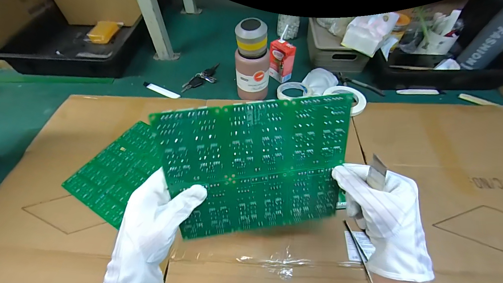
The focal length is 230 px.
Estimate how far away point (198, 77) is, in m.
0.705
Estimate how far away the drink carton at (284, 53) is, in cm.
66.6
